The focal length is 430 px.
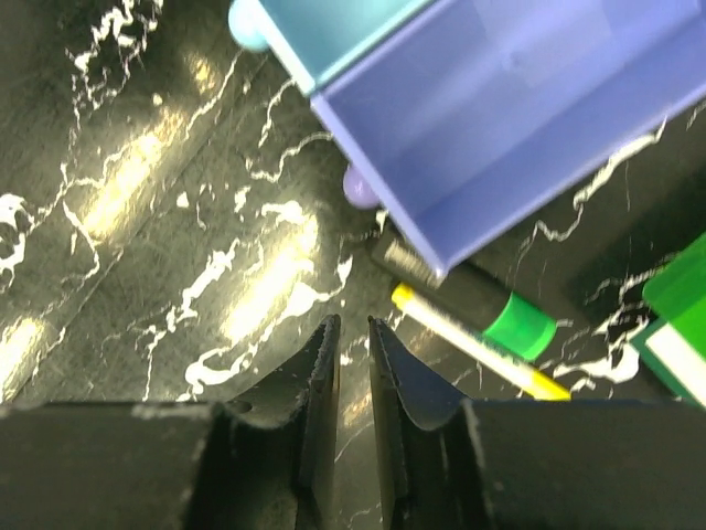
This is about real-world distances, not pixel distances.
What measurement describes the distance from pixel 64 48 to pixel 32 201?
0.257 ft

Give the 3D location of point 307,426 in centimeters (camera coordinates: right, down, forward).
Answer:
(-0.8, 2.4, 6.5)

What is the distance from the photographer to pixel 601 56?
0.198 meters

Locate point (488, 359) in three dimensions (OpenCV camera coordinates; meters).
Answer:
(0.073, 0.050, 0.241)

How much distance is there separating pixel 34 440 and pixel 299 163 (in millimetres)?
195

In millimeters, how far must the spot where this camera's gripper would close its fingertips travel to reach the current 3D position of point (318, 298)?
91

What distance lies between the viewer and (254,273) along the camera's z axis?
0.765 ft

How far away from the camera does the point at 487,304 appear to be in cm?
22.7

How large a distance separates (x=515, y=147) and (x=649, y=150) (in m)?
0.070

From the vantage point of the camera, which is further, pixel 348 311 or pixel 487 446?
pixel 348 311

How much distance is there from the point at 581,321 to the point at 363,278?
0.413ft

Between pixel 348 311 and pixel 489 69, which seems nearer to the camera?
pixel 489 69

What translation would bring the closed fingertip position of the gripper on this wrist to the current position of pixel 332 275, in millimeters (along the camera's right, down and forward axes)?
(-12, -16, 85)

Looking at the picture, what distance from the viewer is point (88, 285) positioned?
0.235 metres

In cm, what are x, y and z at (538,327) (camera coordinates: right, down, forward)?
(9.6, 3.0, 22.7)

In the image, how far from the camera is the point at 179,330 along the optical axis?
0.243m

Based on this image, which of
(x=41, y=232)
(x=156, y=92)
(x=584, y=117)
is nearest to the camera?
(x=584, y=117)

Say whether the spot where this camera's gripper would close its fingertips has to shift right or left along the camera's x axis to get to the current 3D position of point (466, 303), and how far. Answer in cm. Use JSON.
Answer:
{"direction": "right", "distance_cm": 5.9}

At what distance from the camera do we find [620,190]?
0.723 feet

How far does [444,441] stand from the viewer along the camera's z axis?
0.039 metres

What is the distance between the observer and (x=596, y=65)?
0.199 m

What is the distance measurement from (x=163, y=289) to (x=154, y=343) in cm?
3.4

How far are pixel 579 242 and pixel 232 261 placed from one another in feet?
0.609

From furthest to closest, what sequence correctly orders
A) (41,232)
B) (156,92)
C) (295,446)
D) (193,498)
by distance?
(41,232) > (156,92) > (295,446) > (193,498)

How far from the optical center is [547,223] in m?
0.226

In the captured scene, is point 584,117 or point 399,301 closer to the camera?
point 584,117

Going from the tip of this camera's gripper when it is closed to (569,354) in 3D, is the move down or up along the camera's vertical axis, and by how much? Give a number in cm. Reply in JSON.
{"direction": "down", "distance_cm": 3.0}
